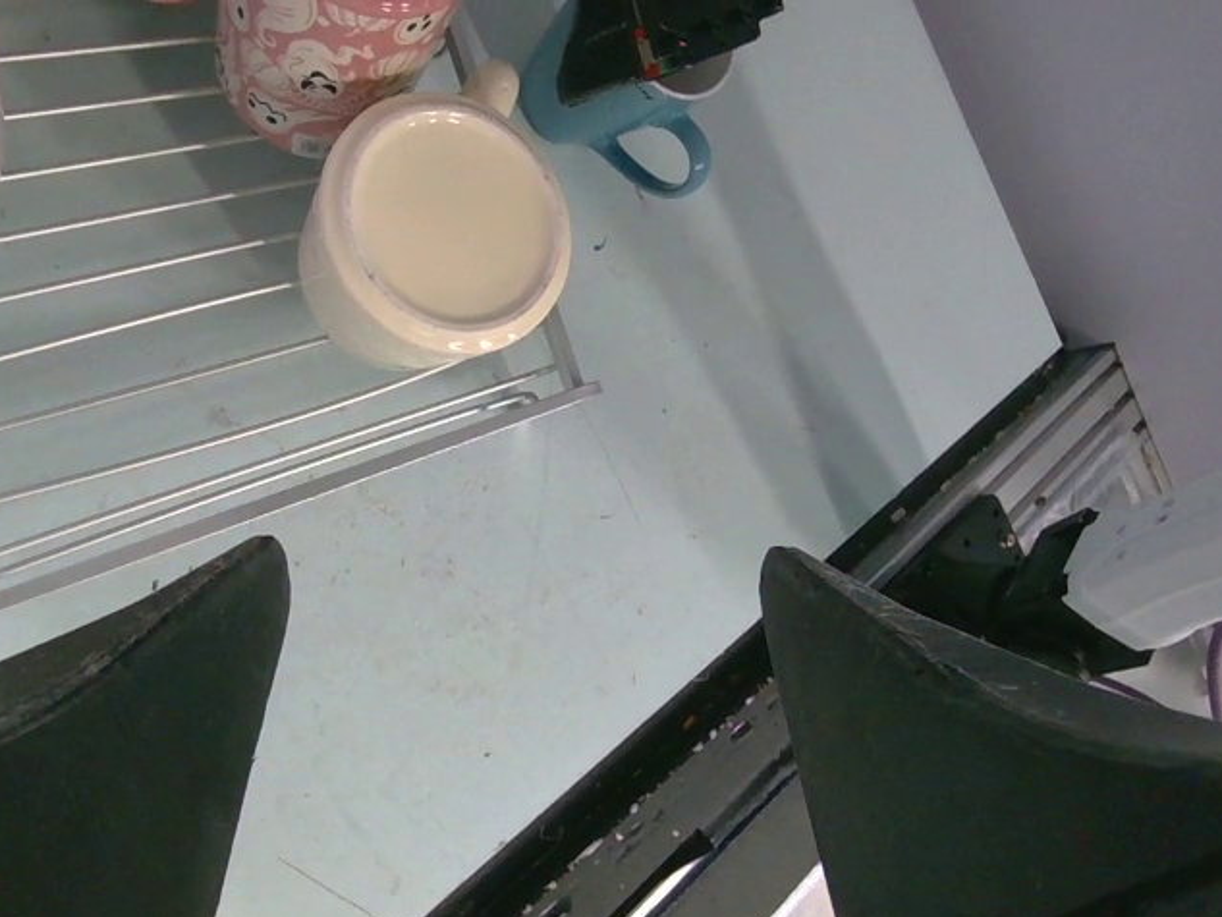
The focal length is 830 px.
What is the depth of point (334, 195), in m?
0.299
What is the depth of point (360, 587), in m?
0.419
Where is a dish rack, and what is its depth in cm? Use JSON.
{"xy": [55, 390], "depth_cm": 36.7}
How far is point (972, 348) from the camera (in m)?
0.638
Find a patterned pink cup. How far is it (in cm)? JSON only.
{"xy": [315, 56], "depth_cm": 30.6}
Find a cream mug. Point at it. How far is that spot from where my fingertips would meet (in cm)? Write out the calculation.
Where the fingertips would meet: at (518, 565), depth ~ 14.9 cm
Cream mug: at (435, 232), depth ~ 31.4 cm
Ahead = object depth - fingertip depth = 31.4 - 14.9 = 16.5 cm
Right of the fingertips ~ -3.3 cm
Down from the fingertips ~ -10.6 cm
Straight-line distance = sqrt(ahead**2 + right**2 + down**2) = sqrt(16.5**2 + (-3.3)**2 + (-10.6)**2) = 19.9 cm
